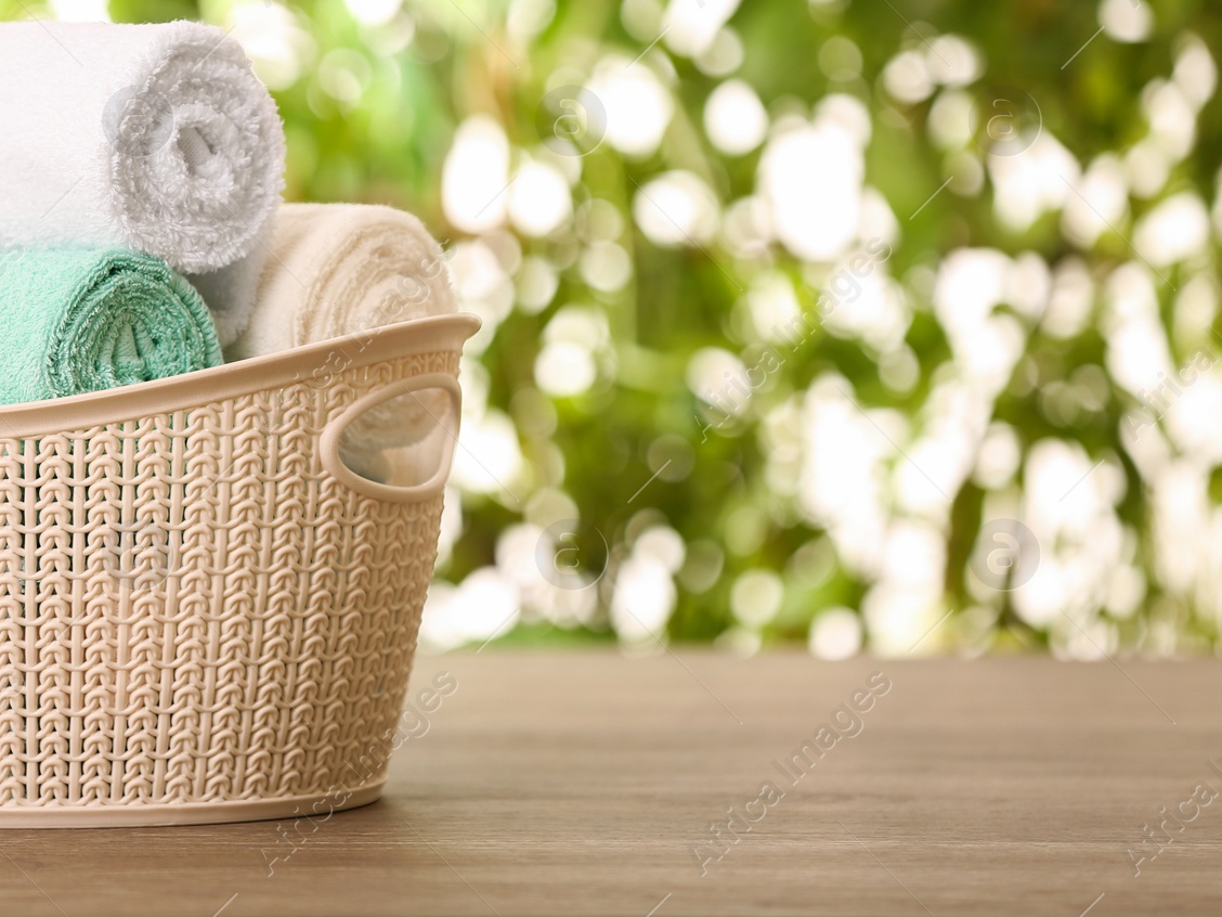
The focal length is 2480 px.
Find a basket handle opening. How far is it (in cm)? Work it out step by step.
Position in the image: (395, 439)
Opposite edges: (334, 477), (462, 399)
Size in the image = sqrt((462 - 334)^2 + (477 - 399)^2) = 150 px
Physical size ≈ 5.7 cm
Distance = focal length * physical size / size in the image = 2480 * 5.7 / 150 = 94.2 cm
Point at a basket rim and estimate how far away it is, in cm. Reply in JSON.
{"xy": [9, 420], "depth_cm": 87.2}
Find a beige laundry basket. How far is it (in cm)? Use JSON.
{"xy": [31, 590], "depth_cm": 87.8}
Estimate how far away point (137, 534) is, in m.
0.877
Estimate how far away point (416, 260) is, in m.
0.970
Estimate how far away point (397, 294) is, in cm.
95.3
